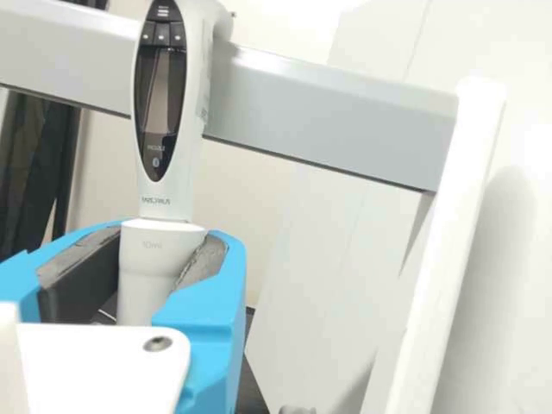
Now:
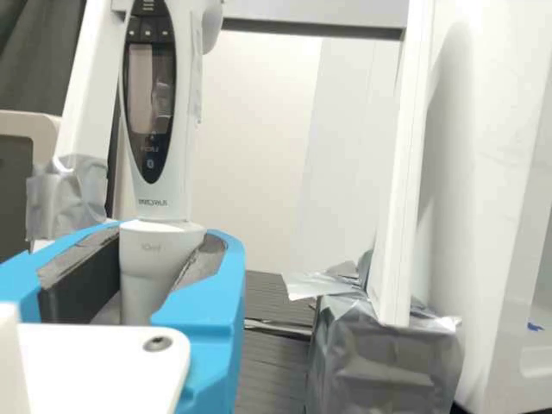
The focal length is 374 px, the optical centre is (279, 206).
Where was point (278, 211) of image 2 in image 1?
[257, 213]
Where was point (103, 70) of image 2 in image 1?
out of view
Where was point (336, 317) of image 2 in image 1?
out of view
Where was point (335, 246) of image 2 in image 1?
[299, 365]
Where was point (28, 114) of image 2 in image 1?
out of view
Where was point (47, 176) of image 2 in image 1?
out of view
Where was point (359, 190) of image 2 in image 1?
[337, 316]
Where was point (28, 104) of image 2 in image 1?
out of view
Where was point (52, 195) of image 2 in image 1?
out of view
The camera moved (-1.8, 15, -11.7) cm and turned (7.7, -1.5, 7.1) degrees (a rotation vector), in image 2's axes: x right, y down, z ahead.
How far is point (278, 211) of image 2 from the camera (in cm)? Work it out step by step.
Match in image 1: (257, 213)
Lens distortion: small
With the camera's turn undone = (257, 213) rotated by (-7.7, 1.5, -7.1) degrees = (271, 266)
Parallax in y = 266 - 211 = 55 px
Pixels from centre = 266 - 206 = 60 px
Depth = (focal length * move down - pixels from centre * move ahead) / parallax = (374 * 15 - 60 * (-11.7)) / 55 = (5610 - (-702)) / 55 = 6312 / 55 = 114.8 cm
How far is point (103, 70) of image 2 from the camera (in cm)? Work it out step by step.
Match in image 1: out of view, so can't triangulate
Depth by eye: about 33.0 cm
